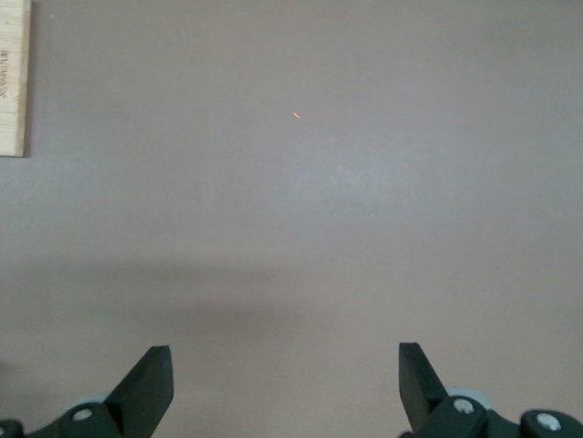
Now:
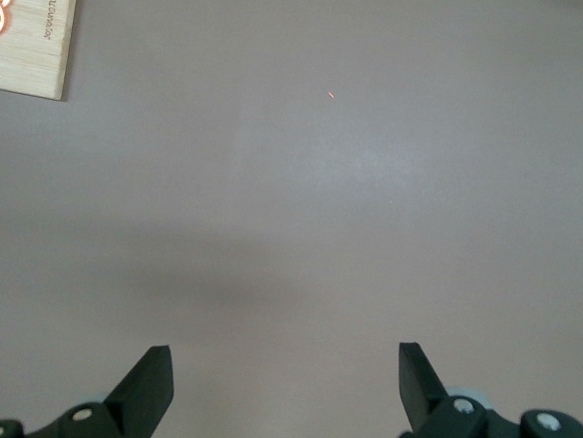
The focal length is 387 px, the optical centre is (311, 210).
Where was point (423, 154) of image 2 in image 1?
[398, 162]
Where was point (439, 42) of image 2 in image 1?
[399, 48]
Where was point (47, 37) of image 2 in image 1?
[2, 96]
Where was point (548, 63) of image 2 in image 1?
[512, 54]
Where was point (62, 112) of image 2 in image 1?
[25, 168]
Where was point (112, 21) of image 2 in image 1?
[66, 71]
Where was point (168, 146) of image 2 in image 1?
[137, 188]
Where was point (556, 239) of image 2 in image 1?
[549, 231]
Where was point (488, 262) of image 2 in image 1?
[483, 265]
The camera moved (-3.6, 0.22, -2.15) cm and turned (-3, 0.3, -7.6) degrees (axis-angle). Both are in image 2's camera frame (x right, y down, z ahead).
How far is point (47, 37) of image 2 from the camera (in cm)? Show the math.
In image 1: (2, 96)
Lens distortion: small
Without the rotation = (2, 96) rotated by (3, -0.3, 7.6) degrees = (12, 32)
Parallax in x = 12 - 47 = -35 px
Pixels from centre = 12 - 311 = -299 px
Depth = (focal length × move right - pixels from centre × move ahead) / parallax = (387 × (-3.6) - (-299) × (-2.15)) / (-35) = (-1393.2 - 642.85) / (-35) = -2036.05 / (-35) = 58.2 cm
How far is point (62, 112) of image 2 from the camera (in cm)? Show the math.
In image 1: (25, 168)
Lens distortion: small
Without the rotation = (25, 168) rotated by (3, -0.3, 7.6) degrees = (29, 109)
Parallax in x = 29 - 62 = -33 px
Pixels from centre = 29 - 311 = -282 px
Depth = (focal length × move right - pixels from centre × move ahead) / parallax = (387 × (-3.6) - (-282) × (-2.15)) / (-33) = (-1393.2 - 606.3) / (-33) = -1999.5 / (-33) = 60.6 cm
